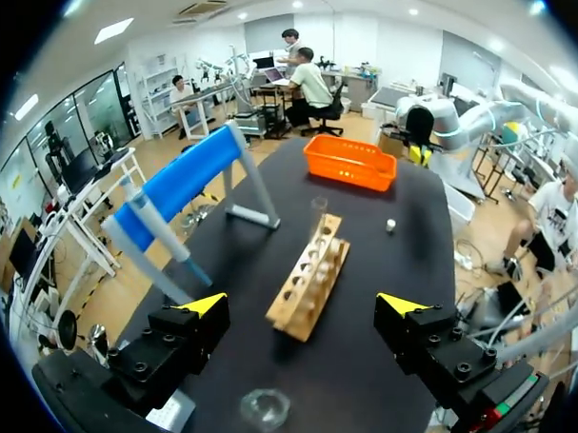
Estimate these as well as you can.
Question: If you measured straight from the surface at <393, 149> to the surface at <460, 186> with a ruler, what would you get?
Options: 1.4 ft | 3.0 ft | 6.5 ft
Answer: 3.0 ft

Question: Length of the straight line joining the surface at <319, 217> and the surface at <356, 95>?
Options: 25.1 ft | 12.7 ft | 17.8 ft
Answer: 12.7 ft

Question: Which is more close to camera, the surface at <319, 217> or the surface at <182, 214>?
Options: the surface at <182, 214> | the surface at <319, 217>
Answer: the surface at <319, 217>

